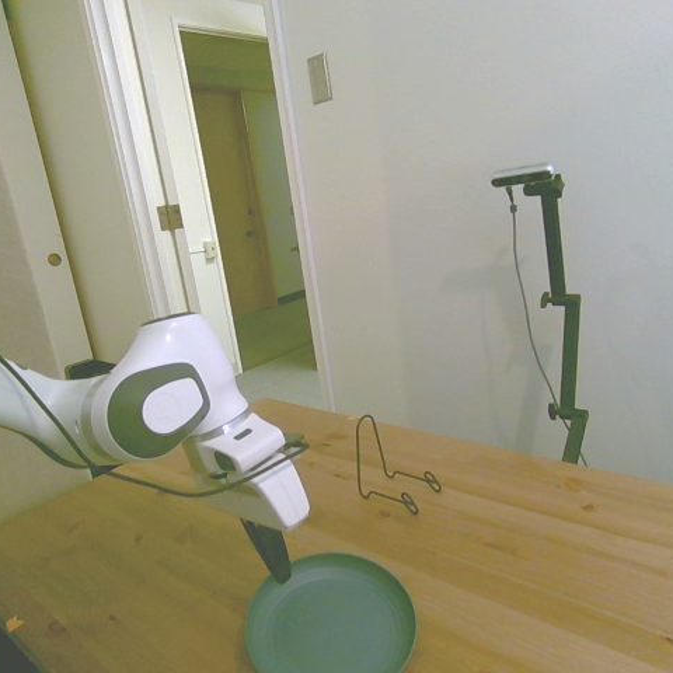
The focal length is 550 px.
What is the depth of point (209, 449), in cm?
60.1
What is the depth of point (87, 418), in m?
0.534
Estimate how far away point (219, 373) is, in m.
0.610
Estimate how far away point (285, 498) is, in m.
0.585
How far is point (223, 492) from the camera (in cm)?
67.1
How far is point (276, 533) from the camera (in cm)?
66.7
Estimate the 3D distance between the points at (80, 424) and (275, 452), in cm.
19.6
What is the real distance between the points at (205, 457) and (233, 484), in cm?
5.9
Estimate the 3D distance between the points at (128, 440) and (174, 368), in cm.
8.5
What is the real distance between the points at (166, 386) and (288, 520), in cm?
19.0
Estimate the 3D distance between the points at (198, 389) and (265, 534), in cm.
20.7
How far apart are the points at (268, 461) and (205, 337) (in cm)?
15.2
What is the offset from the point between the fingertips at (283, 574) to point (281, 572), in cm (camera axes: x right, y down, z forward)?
-0.2, -0.7, -1.3
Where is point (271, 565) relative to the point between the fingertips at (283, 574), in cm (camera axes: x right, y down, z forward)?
-1.4, -1.6, -1.3
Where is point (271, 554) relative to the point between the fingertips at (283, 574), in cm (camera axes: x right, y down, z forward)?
-1.2, -3.5, -2.6
